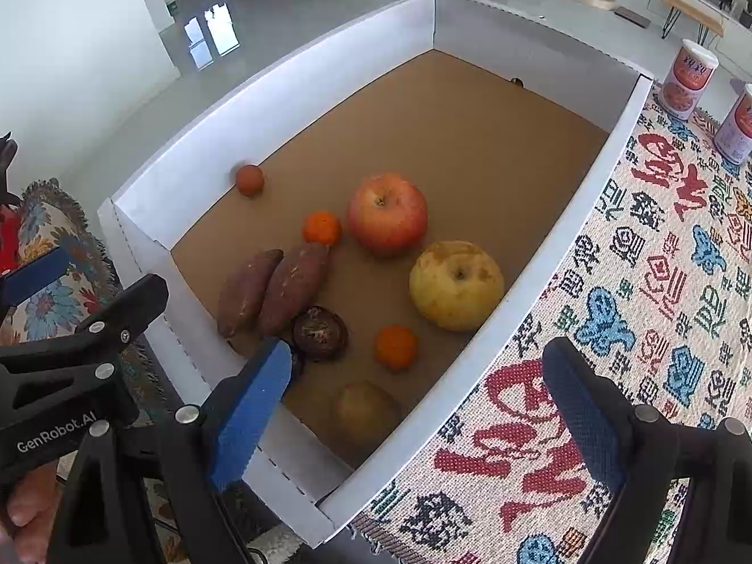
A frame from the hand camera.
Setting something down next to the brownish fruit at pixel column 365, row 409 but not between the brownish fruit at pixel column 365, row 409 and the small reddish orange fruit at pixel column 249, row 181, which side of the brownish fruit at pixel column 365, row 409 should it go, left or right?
right
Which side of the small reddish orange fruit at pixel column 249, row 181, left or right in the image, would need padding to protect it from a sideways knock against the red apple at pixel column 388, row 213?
right
